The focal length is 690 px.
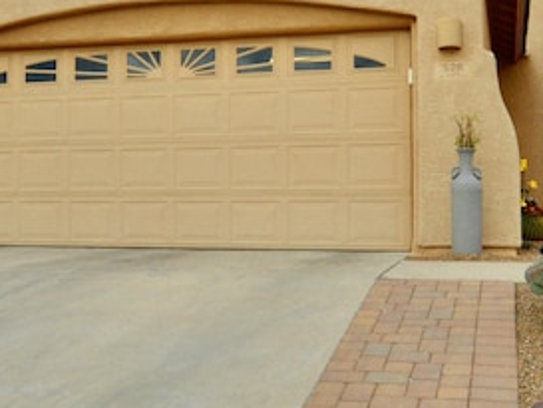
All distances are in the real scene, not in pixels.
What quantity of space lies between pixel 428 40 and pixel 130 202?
4.28 metres

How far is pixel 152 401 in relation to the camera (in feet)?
13.0

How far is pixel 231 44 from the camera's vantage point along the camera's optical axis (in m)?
8.79

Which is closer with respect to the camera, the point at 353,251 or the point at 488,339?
the point at 488,339

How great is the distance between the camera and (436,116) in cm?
784

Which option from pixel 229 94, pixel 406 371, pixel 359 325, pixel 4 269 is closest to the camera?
pixel 406 371

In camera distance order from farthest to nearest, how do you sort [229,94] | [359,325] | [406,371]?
[229,94] → [359,325] → [406,371]

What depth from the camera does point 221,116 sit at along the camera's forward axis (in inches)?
344

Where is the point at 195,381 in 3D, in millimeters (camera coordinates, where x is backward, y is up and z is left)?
(-4209, -1066, 453)

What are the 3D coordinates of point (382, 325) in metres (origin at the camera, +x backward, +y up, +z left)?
(-4.97, -0.87, -0.81)

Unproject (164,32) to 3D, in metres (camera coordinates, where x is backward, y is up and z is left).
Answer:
(-8.85, 2.21, 1.38)

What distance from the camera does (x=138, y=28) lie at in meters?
8.95

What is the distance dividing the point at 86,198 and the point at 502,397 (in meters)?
6.69

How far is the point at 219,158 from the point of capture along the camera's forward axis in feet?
28.7

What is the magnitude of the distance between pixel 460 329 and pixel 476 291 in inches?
38.1

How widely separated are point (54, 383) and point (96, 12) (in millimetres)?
6102

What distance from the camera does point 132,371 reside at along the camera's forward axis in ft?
14.5

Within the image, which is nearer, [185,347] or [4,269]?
[185,347]

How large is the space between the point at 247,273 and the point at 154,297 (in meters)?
1.15

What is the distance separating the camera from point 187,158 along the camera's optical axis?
8.86 meters

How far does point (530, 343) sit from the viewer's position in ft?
15.1

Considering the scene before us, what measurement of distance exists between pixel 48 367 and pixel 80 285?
200cm

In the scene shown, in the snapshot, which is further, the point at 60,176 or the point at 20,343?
the point at 60,176
